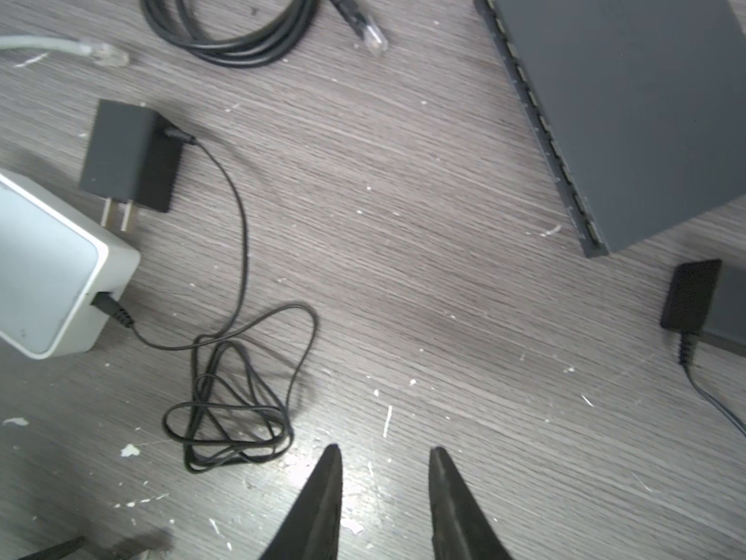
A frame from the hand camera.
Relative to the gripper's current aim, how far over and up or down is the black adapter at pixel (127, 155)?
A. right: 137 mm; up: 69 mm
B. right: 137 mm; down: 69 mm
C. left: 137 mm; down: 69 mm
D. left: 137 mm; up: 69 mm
D.
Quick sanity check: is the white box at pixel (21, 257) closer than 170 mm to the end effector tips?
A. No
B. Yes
A.
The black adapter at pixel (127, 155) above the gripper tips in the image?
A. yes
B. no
A.
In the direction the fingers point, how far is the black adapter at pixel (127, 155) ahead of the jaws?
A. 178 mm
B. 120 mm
B.
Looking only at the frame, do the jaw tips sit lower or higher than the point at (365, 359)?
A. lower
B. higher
A.
